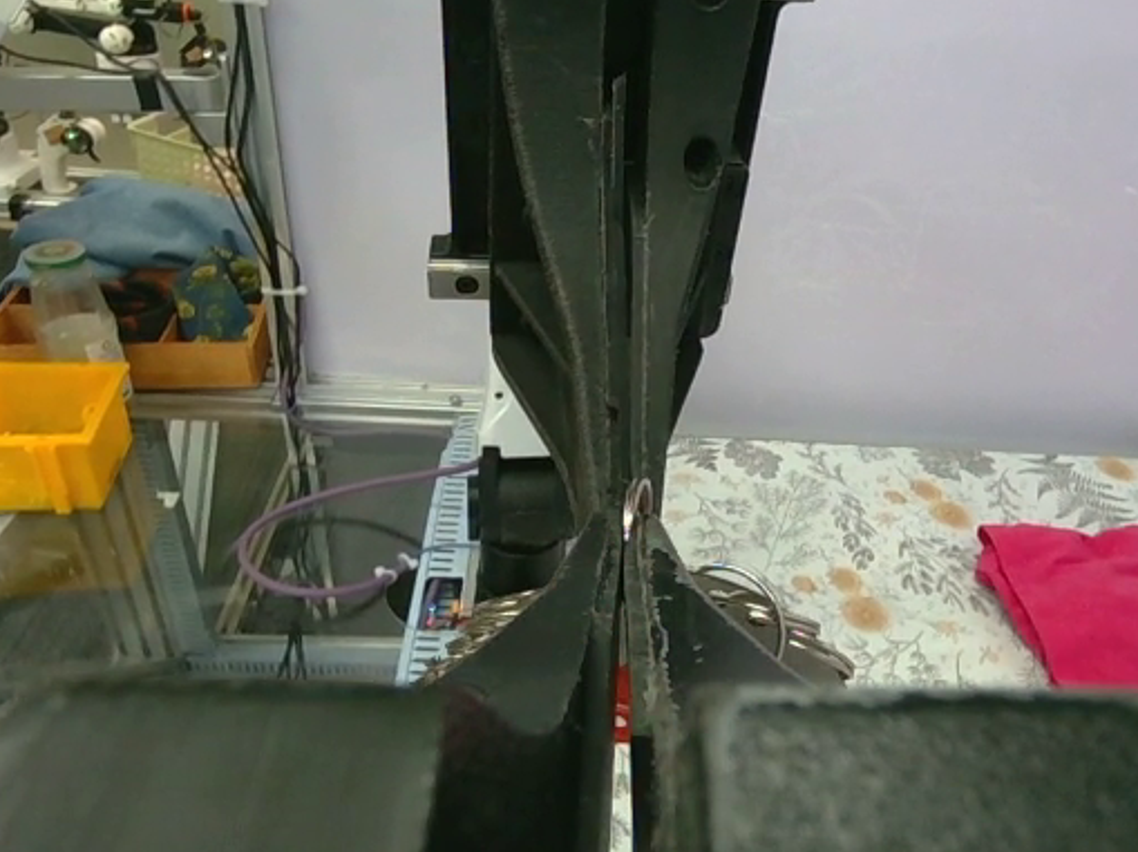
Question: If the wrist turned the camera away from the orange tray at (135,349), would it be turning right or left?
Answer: Right.

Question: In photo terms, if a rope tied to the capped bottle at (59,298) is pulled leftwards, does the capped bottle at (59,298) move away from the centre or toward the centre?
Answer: Away from the centre.

